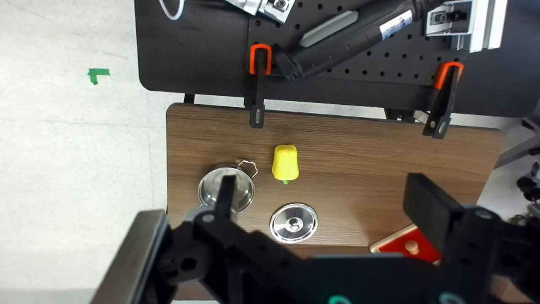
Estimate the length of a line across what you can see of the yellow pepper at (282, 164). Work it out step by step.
Real size ≈ 4.6 cm
Edge pixels: (272, 164), (298, 164)
Apparent size = 298 - 272 = 26 px
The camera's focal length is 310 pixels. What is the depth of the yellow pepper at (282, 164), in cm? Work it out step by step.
Depth = focal length · real size / apparent size = 310 · 4.6 / 26 = 54.8 cm
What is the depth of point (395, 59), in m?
0.496
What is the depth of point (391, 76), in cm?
50.7
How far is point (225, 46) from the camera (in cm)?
47.8
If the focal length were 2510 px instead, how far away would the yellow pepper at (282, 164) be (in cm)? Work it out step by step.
Depth = focal length · real size / apparent size = 2510 · 4.6 / 26 = 444.1 cm
